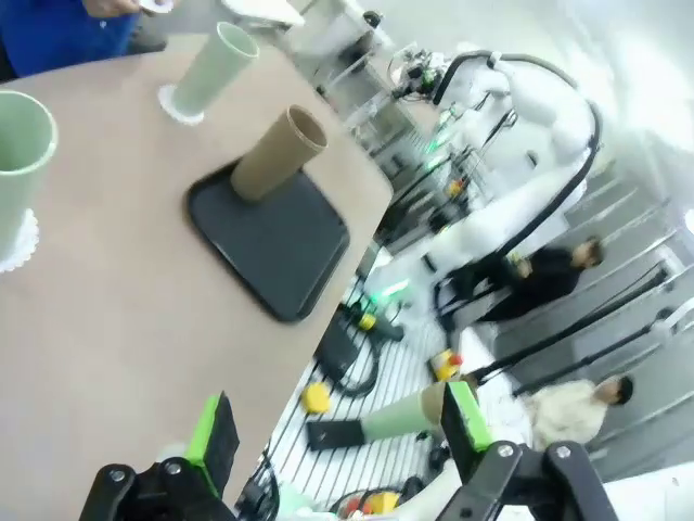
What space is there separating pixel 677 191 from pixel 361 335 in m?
4.305

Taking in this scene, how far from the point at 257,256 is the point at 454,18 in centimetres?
442.2

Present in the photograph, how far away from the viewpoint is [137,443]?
0.319 meters

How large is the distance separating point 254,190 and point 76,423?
43.4 cm

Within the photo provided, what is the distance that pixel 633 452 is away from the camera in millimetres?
1975

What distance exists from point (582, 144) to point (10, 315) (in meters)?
1.084

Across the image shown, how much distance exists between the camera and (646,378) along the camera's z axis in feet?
7.623

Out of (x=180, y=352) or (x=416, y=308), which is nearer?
(x=180, y=352)

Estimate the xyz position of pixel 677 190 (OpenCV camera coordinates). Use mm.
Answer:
(3599, -820, 3125)

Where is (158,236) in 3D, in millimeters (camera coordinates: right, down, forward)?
(-237, -38, 459)

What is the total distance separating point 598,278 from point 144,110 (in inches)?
174.75

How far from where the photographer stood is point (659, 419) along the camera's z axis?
1985 millimetres

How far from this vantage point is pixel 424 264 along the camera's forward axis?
1.056 meters

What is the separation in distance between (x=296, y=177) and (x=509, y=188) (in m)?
2.218

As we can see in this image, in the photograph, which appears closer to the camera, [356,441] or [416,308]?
[356,441]

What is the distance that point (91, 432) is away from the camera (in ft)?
0.945

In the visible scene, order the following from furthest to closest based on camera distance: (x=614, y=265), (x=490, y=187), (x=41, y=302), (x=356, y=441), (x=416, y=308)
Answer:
(x=614, y=265) > (x=490, y=187) > (x=416, y=308) > (x=356, y=441) > (x=41, y=302)

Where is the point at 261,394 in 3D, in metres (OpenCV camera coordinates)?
(-0.106, 0.162, 0.471)

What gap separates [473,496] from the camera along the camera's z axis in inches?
3.06

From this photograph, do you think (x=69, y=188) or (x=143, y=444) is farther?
(x=69, y=188)

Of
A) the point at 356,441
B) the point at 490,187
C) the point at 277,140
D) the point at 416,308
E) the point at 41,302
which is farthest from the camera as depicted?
the point at 490,187

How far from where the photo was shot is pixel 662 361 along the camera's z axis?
230.0cm

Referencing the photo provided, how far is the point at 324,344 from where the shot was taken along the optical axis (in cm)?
82.3
